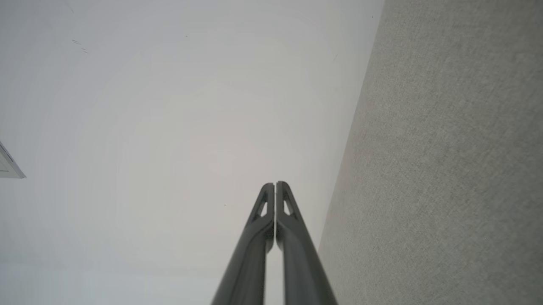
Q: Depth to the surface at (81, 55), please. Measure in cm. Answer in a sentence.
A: The distance between the lens and the surface at (81, 55) is 43.9 cm.
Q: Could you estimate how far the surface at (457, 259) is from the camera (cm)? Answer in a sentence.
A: The surface at (457, 259) lies at roughly 14.7 cm from the camera.
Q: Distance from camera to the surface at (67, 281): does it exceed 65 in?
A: No
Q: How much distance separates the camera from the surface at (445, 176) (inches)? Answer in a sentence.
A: Along the camera's viewing axis, the surface at (445, 176) is 6.2 in out.
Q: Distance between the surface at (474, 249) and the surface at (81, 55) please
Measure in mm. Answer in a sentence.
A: The vector from the surface at (474, 249) to the surface at (81, 55) has a length of 695 mm.
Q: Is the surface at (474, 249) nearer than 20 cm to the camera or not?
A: Yes
